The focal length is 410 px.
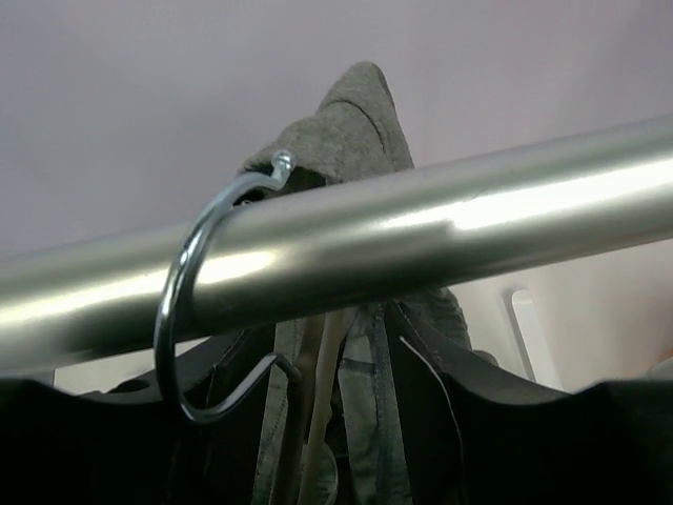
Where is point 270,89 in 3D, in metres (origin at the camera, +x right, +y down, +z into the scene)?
(-0.068, -0.167, 0.410)

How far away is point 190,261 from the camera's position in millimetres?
71

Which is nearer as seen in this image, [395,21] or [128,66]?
[128,66]

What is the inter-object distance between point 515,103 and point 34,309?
56.6cm

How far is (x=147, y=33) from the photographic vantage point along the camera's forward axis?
335 mm

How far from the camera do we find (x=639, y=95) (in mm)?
573

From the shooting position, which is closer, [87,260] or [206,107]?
[87,260]

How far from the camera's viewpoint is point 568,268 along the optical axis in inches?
23.88

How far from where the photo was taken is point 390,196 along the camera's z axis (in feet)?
0.250

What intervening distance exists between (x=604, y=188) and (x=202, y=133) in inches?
16.58

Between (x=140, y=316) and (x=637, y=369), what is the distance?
63.4 centimetres

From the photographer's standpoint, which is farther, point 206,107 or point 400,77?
point 400,77

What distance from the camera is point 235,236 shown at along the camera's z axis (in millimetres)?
74

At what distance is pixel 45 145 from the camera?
0.390m

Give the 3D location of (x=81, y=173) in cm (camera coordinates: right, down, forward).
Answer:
(-27.1, -8.8, 42.8)

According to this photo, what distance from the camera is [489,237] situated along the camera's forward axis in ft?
0.237

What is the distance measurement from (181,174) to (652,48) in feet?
1.961

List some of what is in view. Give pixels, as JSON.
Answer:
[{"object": "hanger", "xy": [174, 279]}]
